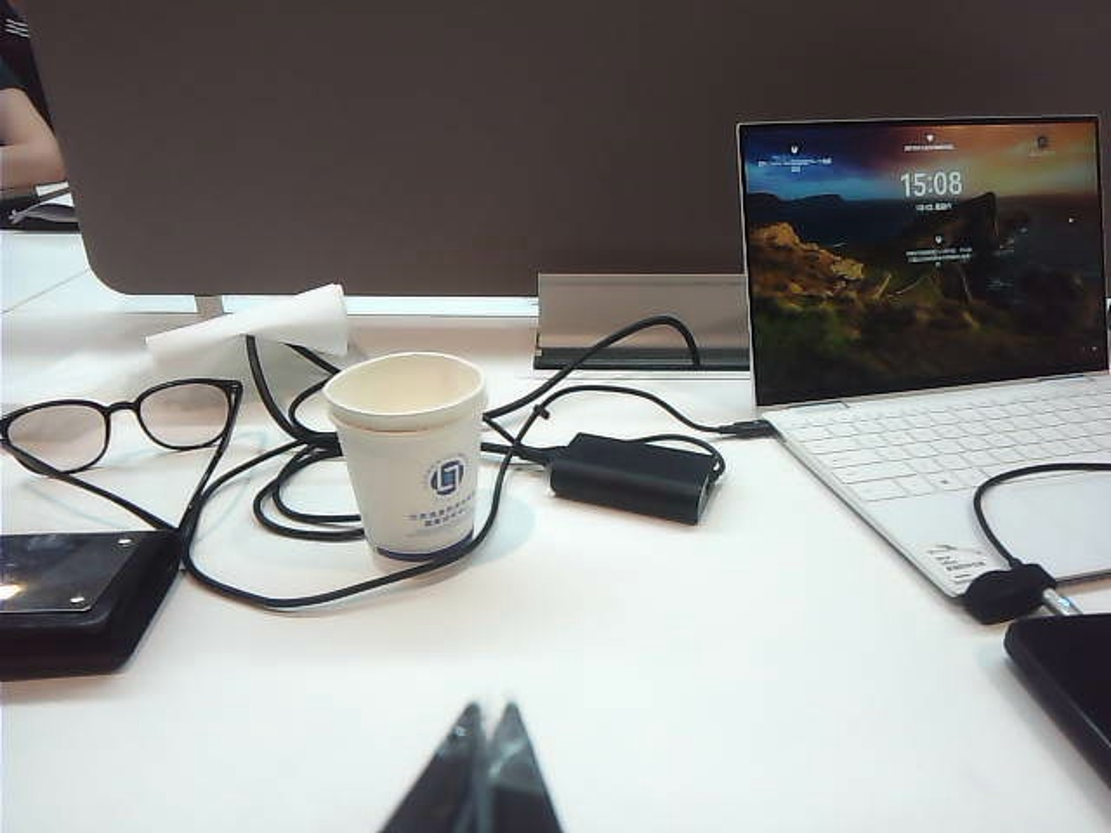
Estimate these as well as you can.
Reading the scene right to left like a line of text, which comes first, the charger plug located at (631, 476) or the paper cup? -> The charger plug
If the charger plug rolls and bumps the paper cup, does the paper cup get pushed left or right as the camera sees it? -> Left
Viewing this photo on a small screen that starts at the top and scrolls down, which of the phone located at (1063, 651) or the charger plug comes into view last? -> The phone
